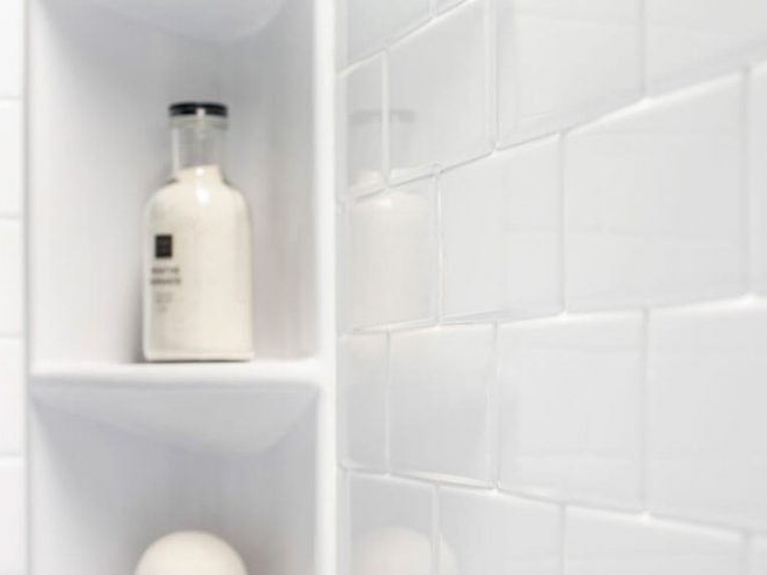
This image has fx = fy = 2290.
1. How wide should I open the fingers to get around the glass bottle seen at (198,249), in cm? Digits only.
7
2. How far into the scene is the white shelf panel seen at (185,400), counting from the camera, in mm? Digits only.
1508
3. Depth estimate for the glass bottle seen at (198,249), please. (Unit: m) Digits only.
1.49
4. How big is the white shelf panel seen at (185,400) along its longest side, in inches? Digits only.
7
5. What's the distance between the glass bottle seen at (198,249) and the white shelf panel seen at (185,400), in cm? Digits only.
10
